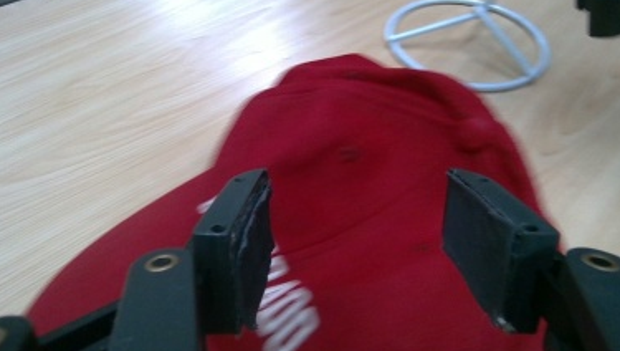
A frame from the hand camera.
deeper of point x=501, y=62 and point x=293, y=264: point x=501, y=62
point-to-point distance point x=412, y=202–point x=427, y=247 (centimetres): 2.3
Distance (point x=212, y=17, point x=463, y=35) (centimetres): 23.2
